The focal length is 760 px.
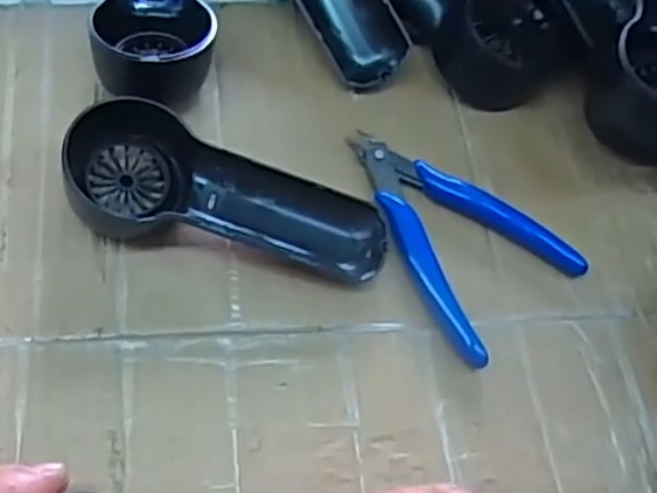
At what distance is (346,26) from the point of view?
1.345 ft

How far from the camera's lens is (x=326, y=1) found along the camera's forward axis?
0.409 metres

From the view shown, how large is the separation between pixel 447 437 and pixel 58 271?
18.6cm

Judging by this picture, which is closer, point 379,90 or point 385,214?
point 385,214

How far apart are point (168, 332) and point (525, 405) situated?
160 millimetres

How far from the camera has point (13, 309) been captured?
1.065 feet

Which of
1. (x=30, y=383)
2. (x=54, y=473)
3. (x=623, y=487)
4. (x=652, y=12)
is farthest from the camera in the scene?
(x=652, y=12)

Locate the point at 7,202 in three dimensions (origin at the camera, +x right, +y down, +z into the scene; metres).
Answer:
(-0.153, -0.021, 0.343)

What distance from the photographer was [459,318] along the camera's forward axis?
0.353 meters

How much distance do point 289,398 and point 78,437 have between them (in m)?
0.091

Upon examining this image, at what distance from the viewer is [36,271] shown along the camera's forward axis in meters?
0.334

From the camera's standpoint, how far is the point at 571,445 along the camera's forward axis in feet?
1.150

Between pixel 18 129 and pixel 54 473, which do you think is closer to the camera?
pixel 54 473

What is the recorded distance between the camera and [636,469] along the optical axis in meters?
0.351

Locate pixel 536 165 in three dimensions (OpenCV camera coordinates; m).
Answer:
(0.105, -0.043, 0.406)

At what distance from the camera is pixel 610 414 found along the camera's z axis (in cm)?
36.0

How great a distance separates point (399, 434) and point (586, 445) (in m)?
0.081

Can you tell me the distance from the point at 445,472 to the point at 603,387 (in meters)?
0.086

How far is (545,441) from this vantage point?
34.9cm

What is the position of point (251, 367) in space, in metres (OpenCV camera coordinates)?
(-0.035, 0.053, 0.335)

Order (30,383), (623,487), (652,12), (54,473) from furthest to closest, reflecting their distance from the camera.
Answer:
(652,12) > (623,487) > (30,383) > (54,473)

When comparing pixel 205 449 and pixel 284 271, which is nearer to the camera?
pixel 205 449

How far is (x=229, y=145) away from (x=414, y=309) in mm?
120
